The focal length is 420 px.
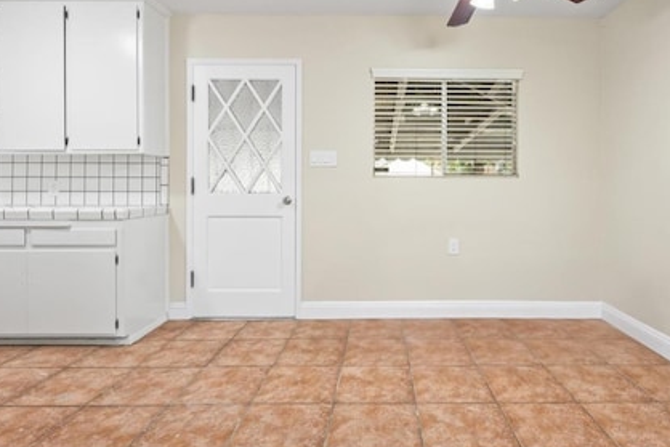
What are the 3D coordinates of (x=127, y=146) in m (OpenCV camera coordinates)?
(-1.46, -0.57, 3.21)

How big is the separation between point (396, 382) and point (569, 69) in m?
2.72

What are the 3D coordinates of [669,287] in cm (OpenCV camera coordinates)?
(206, 39, 239)

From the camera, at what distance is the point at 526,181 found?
321 cm

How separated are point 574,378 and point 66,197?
3.76 metres

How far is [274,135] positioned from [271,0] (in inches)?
39.1

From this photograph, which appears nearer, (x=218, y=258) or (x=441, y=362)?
(x=441, y=362)

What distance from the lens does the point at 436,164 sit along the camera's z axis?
3.30 meters

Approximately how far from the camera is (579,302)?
3222 mm

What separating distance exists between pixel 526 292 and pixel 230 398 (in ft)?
7.61

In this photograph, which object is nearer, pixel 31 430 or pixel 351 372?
pixel 31 430

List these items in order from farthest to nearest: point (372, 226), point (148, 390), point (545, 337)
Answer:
point (372, 226)
point (545, 337)
point (148, 390)

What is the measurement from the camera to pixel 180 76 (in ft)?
11.4

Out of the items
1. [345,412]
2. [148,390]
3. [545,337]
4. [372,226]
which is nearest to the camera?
[345,412]

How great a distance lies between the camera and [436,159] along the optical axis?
3.30 m

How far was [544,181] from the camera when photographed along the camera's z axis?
10.5 feet

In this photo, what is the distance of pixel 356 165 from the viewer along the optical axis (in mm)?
3360

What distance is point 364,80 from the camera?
3.29 meters

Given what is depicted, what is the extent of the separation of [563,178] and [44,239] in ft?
12.3

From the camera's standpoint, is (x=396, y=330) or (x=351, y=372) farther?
(x=396, y=330)

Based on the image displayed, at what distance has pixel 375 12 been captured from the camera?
3147 millimetres

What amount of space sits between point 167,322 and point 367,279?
159cm

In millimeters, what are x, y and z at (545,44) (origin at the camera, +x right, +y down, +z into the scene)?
(1700, -1447, 3102)
